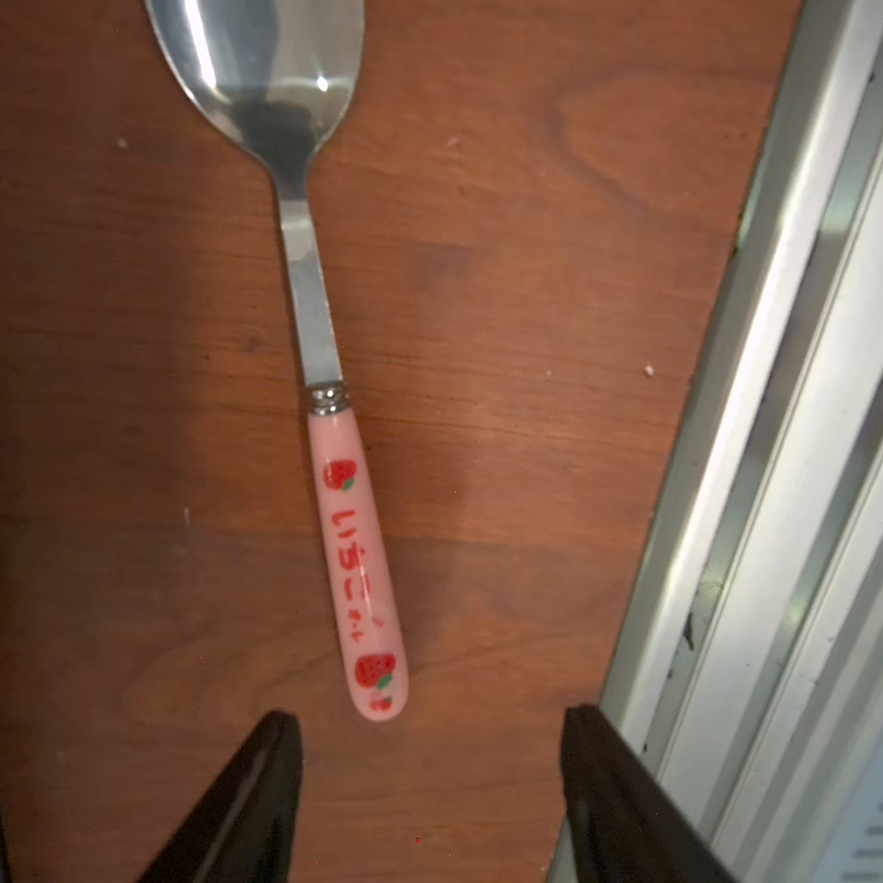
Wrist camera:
the spoon in-plane fingertip correction:
3.2 cm left, then 10.7 cm up
TCP to the spoon along tool axis:
5.2 cm
